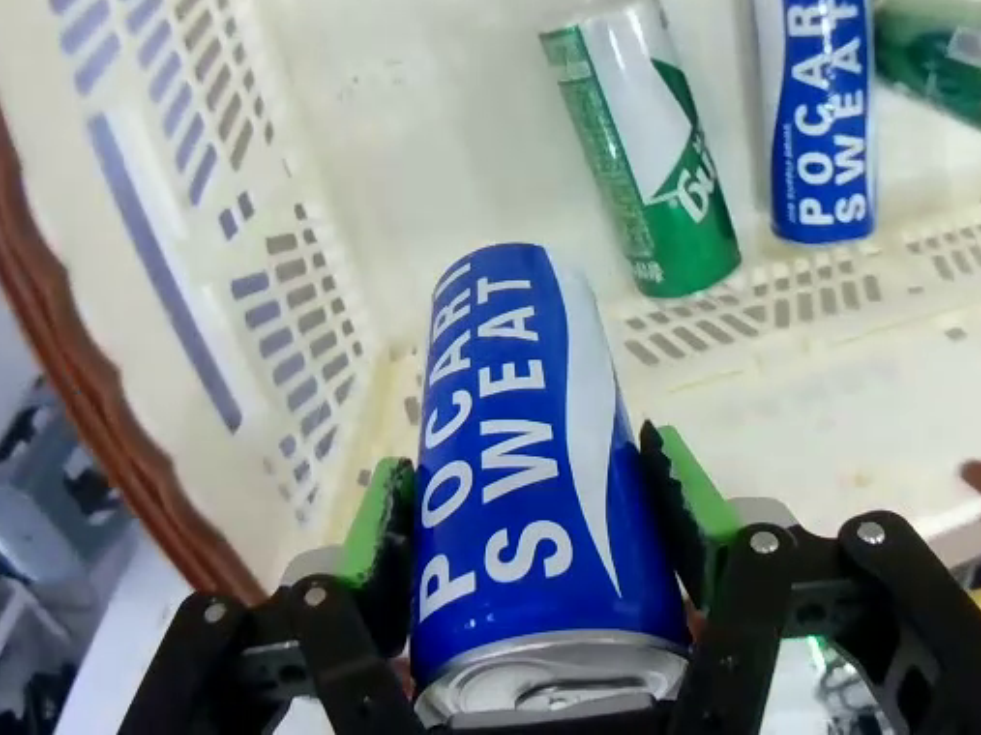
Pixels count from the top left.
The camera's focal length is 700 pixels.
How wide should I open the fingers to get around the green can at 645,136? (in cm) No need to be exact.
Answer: 5 centimetres.
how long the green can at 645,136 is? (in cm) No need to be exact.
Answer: 13 centimetres.
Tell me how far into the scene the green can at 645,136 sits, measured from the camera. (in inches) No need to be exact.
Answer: 11 inches.
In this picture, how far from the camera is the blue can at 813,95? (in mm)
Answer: 271 millimetres.
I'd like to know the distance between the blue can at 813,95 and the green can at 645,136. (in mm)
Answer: 74 millimetres.
